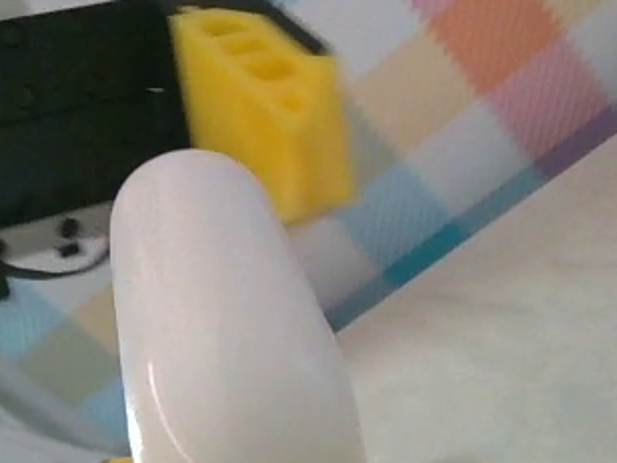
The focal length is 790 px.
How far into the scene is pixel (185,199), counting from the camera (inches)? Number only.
3.5
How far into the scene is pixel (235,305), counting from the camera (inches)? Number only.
2.8
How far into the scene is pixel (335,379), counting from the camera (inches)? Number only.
2.8
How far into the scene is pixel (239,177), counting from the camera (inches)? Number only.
3.7
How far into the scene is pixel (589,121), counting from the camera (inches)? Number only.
28.8
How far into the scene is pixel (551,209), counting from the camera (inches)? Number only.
26.1
